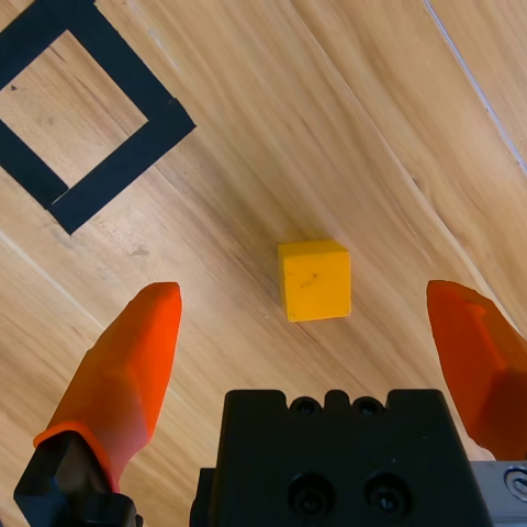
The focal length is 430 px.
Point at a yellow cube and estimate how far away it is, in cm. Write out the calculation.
Pixel: (315, 268)
Opposite edges: (281, 283), (349, 278)
Span in pixels = √((349 − 281)² + (283 − 278)²) = 68 px
Actual span ≈ 4.0 cm
Depth = focal length × actual span ÷ span in pixels = 430 × 4.0 ÷ 68 = 25.3 cm
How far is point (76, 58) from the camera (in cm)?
23.8
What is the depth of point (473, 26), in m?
0.264
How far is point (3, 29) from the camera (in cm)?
23.0
